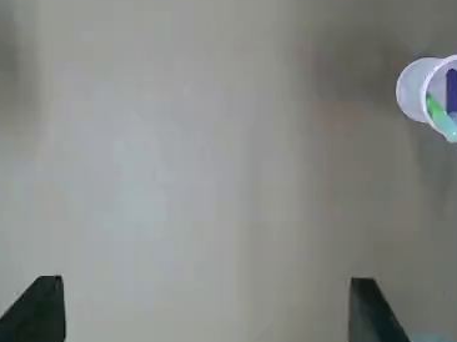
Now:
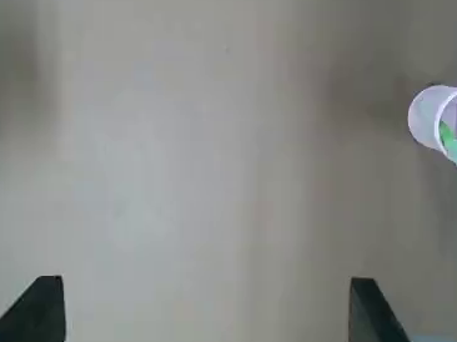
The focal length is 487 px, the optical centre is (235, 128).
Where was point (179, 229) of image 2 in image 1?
[169, 216]
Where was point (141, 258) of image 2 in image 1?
[132, 248]
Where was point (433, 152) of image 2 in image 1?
[422, 126]
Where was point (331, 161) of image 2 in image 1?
[320, 141]
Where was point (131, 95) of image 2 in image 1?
[115, 82]
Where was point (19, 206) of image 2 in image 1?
[6, 199]
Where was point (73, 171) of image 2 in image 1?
[59, 162]
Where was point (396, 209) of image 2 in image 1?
[388, 187]
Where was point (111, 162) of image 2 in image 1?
[97, 151]
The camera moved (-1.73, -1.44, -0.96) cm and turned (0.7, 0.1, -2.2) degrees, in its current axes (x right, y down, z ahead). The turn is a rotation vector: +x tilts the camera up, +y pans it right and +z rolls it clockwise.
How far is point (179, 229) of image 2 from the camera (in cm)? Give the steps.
Match in image 1: (169, 216)
Lens distortion: small
With the camera's turn undone = (169, 216) rotated by (-0.7, -0.1, 2.2) degrees = (165, 220)
Shift in x = 165 - 179 = -14 px
Pixels from centre = 165 - 235 = -70 px
Depth = (focal length * move right - pixels from centre * move ahead) / shift = (487 * (-1.73) - (-70) * (-0.96)) / (-14) = (-842.51 - 67.2) / (-14) = -909.71 / (-14) = 65.0 cm
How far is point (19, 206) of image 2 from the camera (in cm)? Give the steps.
Match in image 1: (6, 199)
Lens distortion: small
With the camera's turn undone = (6, 199) rotated by (-0.7, -0.1, 2.2) degrees = (2, 196)
Shift in x = 2 - 19 = -17 px
Pixels from centre = 2 - 235 = -233 px
Depth = (focal length * move right - pixels from centre * move ahead) / shift = (487 * (-1.73) - (-233) * (-0.96)) / (-17) = (-842.51 - 223.68) / (-17) = -1066.19 / (-17) = 62.7 cm
